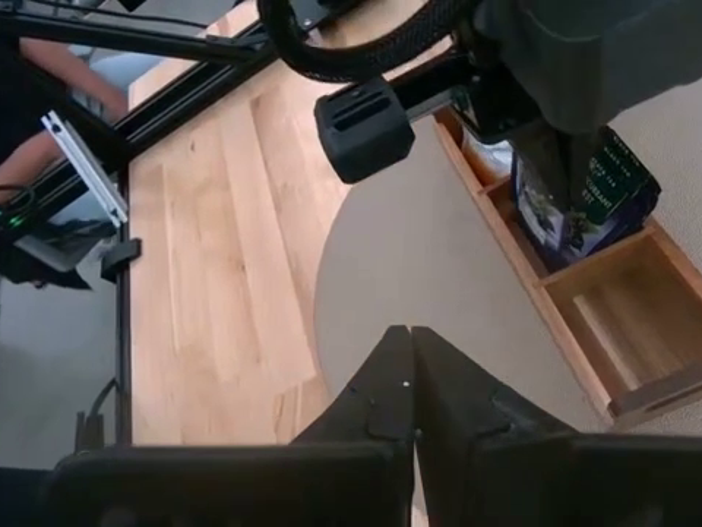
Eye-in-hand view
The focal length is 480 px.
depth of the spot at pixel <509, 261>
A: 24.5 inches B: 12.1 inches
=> B
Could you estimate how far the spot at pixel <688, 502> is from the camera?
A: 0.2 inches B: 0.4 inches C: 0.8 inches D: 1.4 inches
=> D
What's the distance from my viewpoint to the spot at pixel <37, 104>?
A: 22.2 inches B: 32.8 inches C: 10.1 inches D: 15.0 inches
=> A
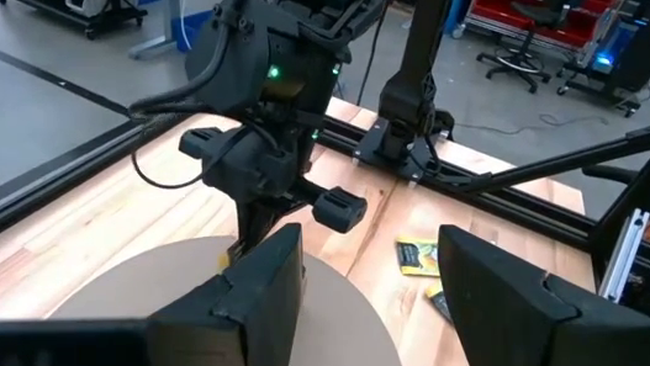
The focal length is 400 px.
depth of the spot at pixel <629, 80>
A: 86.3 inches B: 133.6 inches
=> B
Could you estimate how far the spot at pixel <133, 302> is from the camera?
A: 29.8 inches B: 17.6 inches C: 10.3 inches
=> B
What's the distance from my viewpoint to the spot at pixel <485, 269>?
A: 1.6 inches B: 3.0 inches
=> B
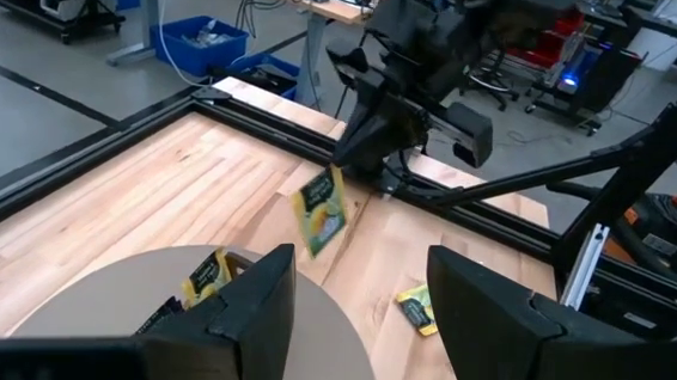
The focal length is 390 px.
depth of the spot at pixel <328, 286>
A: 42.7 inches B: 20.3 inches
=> B
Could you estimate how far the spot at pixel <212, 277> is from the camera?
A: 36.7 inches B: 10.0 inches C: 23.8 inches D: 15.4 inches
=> D
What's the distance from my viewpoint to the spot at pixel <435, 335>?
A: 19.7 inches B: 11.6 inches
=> A
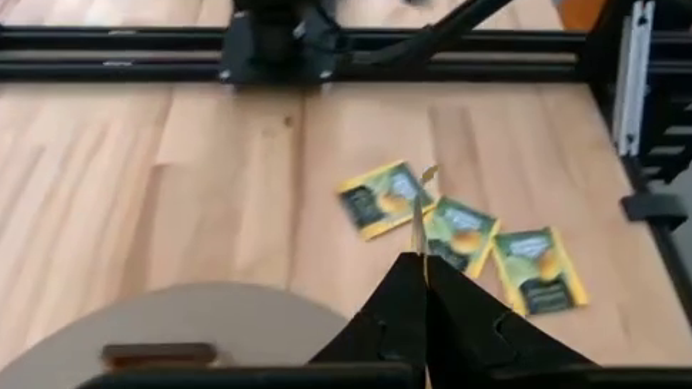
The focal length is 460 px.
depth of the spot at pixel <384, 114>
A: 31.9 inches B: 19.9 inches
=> B
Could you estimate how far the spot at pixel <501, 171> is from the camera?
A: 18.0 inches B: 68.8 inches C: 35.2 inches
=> A
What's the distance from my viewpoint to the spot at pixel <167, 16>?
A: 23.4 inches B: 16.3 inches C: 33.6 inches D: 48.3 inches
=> A
